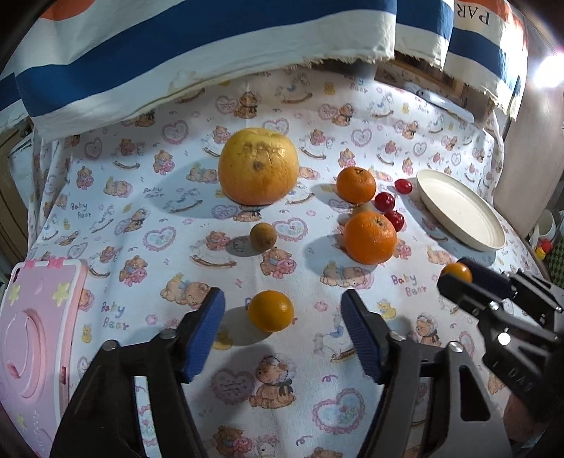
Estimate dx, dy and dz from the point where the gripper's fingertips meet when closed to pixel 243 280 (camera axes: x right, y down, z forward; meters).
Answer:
(-0.030, 0.002, 0.040)

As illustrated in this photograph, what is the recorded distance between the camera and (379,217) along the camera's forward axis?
0.177 metres

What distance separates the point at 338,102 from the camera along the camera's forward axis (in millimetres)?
242

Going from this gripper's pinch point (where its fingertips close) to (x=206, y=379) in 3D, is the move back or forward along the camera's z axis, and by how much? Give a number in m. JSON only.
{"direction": "back", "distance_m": 0.018}

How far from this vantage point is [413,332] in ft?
0.468

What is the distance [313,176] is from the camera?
0.290 metres

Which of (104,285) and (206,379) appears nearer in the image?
(206,379)

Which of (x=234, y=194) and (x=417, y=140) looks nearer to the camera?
(x=234, y=194)

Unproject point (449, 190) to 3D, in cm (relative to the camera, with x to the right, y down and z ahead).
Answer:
(31.8, -8.4, 31.0)

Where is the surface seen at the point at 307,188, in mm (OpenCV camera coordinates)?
(33, -59, 266)

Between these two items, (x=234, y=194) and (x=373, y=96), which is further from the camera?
(x=373, y=96)

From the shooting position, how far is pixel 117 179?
0.760 feet

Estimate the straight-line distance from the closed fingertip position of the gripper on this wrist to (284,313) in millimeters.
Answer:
15

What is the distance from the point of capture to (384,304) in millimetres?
162

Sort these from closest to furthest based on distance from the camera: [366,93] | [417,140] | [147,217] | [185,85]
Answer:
[185,85] → [147,217] → [366,93] → [417,140]

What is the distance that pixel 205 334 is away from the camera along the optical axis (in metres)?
0.087

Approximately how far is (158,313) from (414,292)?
22.3cm

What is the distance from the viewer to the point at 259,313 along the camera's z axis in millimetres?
130

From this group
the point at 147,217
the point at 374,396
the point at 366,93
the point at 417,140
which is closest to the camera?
the point at 374,396

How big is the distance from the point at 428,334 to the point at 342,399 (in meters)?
0.095

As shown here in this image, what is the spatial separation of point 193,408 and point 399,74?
22.89 inches

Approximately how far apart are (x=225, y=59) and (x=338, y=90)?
0.505 ft

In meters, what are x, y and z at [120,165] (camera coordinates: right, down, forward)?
(-0.220, -0.096, 0.225)

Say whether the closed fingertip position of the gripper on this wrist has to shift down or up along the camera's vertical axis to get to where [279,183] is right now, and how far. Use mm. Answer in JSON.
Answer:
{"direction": "up", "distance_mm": 85}

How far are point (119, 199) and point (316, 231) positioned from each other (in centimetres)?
26.6

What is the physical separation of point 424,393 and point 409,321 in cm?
6.6

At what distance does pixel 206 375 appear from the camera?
11.4 cm
